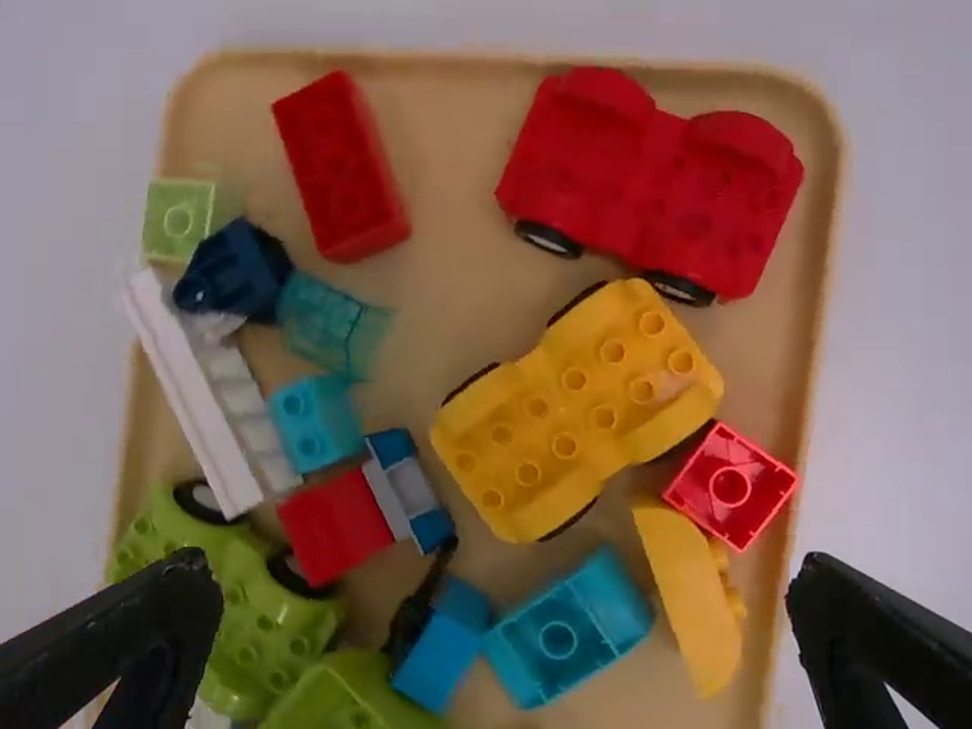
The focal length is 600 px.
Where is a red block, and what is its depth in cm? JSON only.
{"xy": [328, 132], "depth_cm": 22.2}
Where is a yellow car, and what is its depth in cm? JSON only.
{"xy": [615, 386], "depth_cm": 20.2}
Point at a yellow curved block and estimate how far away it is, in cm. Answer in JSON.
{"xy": [703, 608], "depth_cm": 18.7}
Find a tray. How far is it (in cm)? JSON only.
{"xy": [450, 113], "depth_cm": 23.6}
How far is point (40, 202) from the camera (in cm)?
27.6
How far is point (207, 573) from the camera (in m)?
0.09
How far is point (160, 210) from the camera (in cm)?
23.7
